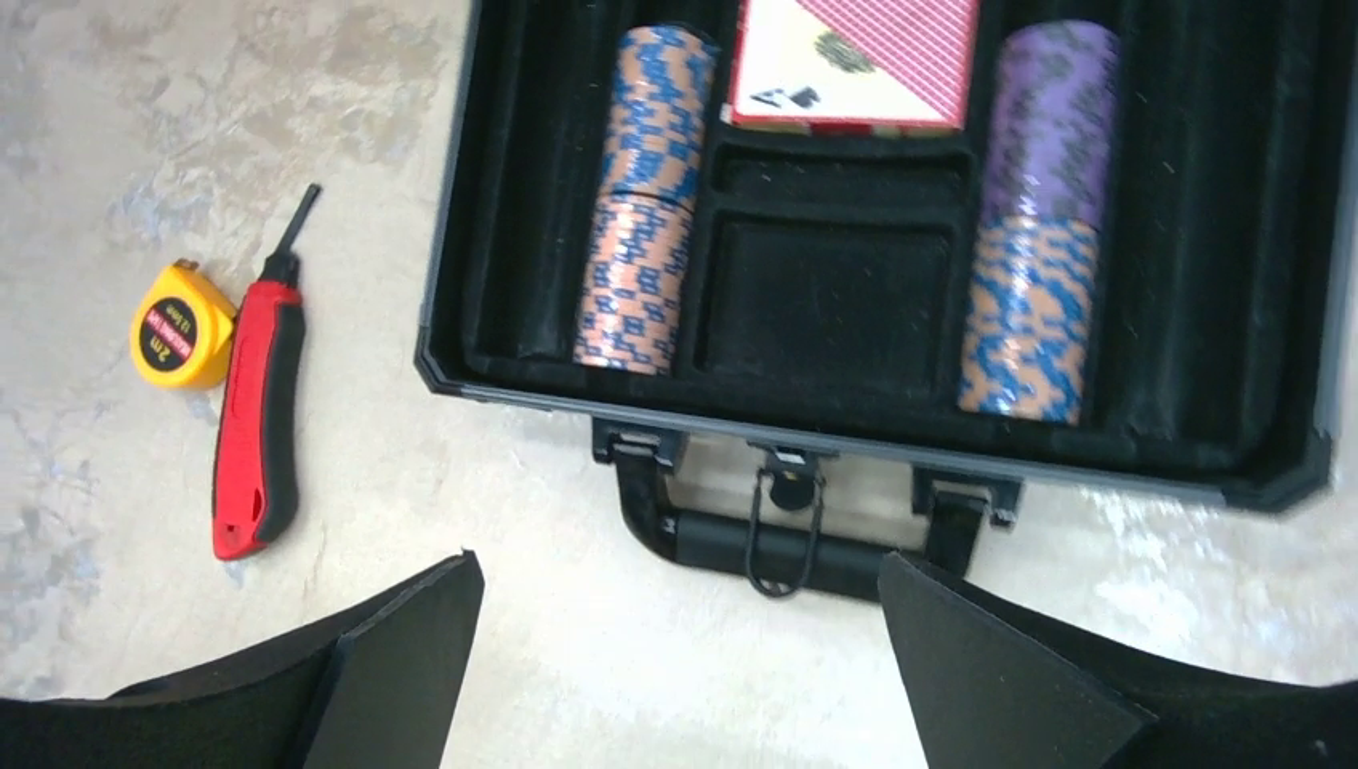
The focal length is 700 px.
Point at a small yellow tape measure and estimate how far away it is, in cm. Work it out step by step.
Location: (186, 313)
Edge pixels: (173, 389), (191, 262)
Size in the image = √((191 - 173)² + (389 - 262)²) = 128 px
True size ≈ 7.0 cm
Depth = focal length × true size / size in the image = 700 × 7.0 / 128 = 38.3 cm
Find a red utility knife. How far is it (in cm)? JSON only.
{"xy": [257, 465], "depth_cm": 34.4}
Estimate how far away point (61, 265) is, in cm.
41.5
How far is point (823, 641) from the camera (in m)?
0.288
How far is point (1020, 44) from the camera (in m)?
0.243
